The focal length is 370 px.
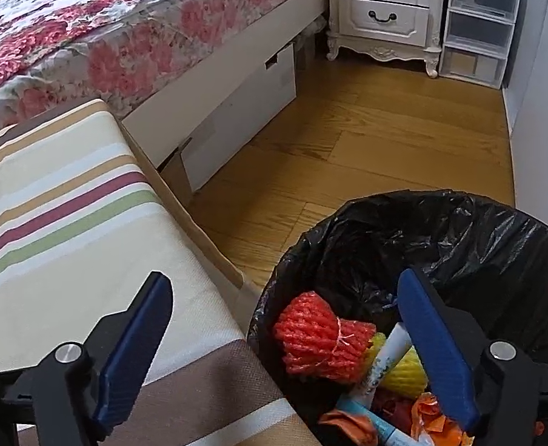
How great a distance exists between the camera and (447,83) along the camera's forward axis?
1471 millimetres

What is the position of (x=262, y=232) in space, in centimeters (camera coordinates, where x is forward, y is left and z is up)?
(101.7, 3.0, -2.5)

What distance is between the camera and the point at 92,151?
234 mm

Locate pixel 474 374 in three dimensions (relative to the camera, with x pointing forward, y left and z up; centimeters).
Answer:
(6.8, -4.3, -3.4)

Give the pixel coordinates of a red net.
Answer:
(322, 341)

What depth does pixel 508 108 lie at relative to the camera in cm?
129.2

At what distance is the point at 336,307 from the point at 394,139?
1.087 m

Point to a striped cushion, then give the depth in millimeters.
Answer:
(6, 260), 176 millimeters

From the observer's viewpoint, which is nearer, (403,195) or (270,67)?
(403,195)

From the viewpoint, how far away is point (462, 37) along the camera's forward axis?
134.5cm

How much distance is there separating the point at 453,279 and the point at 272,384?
19.8cm

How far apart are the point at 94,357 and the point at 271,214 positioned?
3.215 ft

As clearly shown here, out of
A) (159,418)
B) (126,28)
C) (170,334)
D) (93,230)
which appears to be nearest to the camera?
(159,418)

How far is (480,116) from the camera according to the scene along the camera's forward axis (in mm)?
1285

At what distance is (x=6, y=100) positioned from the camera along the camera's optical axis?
43.2 cm

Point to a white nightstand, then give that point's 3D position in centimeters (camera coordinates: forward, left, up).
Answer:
(388, 5), at (133.3, -49.1, 91.7)

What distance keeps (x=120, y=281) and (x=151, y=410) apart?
0.211 ft

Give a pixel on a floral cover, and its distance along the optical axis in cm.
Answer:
(128, 17), 60.7 cm

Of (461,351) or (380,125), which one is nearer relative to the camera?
(461,351)

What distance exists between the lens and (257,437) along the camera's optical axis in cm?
11.7

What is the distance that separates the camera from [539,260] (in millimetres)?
244

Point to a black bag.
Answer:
(461,211)
